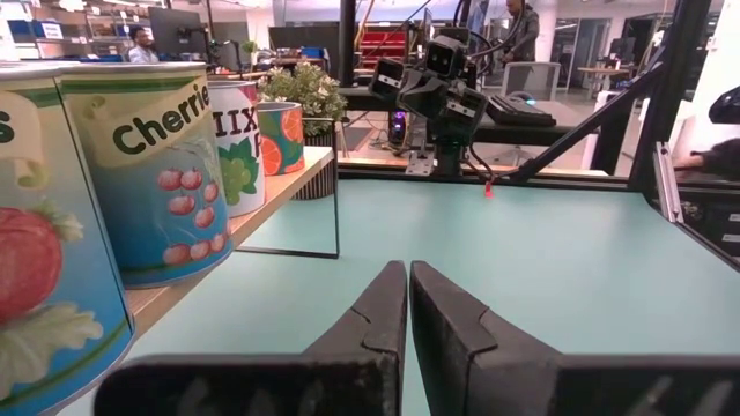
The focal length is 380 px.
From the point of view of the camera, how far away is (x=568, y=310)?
394 mm

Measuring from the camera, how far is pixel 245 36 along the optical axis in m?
4.866

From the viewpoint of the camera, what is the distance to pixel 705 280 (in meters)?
0.445

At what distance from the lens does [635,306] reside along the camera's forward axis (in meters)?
0.398

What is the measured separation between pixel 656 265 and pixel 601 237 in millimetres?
82

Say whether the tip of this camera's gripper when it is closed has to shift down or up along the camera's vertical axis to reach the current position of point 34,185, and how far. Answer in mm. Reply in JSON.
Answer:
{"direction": "up", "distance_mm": 26}

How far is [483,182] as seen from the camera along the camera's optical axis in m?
0.763

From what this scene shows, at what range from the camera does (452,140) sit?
74.0 centimetres

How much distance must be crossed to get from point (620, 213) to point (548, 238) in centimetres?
18.6

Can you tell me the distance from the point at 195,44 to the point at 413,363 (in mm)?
4870

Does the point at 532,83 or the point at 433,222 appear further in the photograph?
the point at 532,83

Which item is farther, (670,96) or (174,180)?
(670,96)

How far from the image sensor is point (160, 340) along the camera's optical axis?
357mm

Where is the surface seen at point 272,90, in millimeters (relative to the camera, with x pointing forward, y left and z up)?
(635, 172, 206)

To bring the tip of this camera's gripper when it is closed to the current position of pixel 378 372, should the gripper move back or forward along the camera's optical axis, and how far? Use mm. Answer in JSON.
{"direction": "back", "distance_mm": 75}

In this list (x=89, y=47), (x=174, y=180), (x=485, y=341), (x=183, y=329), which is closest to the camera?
(x=485, y=341)

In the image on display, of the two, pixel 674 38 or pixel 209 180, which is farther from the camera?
pixel 674 38

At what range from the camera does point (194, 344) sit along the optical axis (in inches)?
13.83

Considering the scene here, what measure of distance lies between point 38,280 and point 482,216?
1.909 ft

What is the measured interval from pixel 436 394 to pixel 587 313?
0.383 meters

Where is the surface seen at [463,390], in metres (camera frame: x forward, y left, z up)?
(0.061, -0.015, -0.029)

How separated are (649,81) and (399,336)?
787 mm

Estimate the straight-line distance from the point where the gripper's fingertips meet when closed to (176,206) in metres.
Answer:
0.116

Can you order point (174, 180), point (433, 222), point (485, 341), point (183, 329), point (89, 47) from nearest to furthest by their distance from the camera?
point (485, 341)
point (174, 180)
point (183, 329)
point (433, 222)
point (89, 47)

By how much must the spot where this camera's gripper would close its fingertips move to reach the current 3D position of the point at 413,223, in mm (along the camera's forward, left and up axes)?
(486, -53, 0)

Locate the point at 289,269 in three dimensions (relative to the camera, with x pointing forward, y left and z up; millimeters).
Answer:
(470, 105, -73)

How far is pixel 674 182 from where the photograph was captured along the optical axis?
0.638 m
